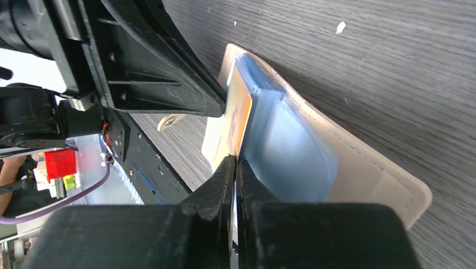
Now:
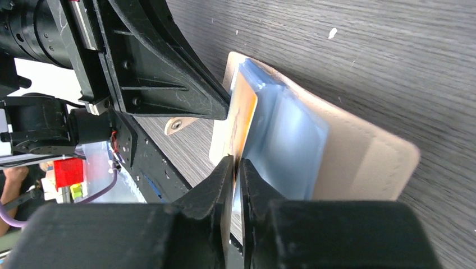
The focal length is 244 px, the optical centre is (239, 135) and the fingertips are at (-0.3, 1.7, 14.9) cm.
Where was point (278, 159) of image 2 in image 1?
[273, 162]
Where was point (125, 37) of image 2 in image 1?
[111, 26]
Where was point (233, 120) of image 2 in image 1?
[230, 118]
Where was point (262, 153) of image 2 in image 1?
[257, 155]
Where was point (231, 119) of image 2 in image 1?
[228, 116]
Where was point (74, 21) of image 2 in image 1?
[54, 7]
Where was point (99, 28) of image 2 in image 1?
[81, 16]
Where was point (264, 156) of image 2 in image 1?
[259, 157]
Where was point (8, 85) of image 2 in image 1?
out of view
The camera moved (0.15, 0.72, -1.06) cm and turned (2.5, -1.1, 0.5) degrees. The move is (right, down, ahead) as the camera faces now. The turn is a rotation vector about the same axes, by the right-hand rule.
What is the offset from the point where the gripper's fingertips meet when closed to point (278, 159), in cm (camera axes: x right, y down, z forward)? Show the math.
Same point in image 1: (273, 162)
Lens distortion: small
Corrected for the turn = (273, 162) rotated by (-2.5, 1.1, -0.5) degrees = (278, 173)
Disparity in y = 173 − 159 = 14 px
Pixels from centre = 173 − 135 = 38 px
Depth = (focal length × move down − pixels from centre × move ahead) ÷ disparity = (244 × 0.72 − 38 × (-1.06)) ÷ 14 = (175.68 − (-40.28)) ÷ 14 = 215.96 ÷ 14 = 15.4 cm
Right of the camera = (x − centre x) × depth ÷ focal length = (278 − 239) × 15.4 ÷ 244 = 2.5 cm
Down from the camera = (y − centre y) × depth ÷ focal length = (159 − 135) × 15.4 ÷ 244 = 1.5 cm
From the fingertips = (right, down, depth) − fingertips = (2.5, 1.5, 15.4) − (-0.3, 1.7, 14.9) = (2.8, -0.2, 0.5) cm
Is that point where the fingertips would close? maybe
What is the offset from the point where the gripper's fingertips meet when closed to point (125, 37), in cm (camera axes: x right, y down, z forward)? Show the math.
Same point in image 1: (111, 26)
Lens distortion: small
Corrected for the turn = (111, 26) rotated by (-2.5, 1.1, -0.5) degrees = (118, 41)
Disparity in x = 118 − 125 = -7 px, too small to triangulate
Estimated depth ≈ 16.1 cm
Right of the camera ≈ -7.6 cm
Down from the camera ≈ -6.6 cm
From the fingertips = (right, down, depth) − fingertips = (-7.6, -6.6, 16.1) − (-0.3, 1.7, 14.9) = (-7.3, -8.3, 1.2) cm
Is that point where the fingertips would close? no
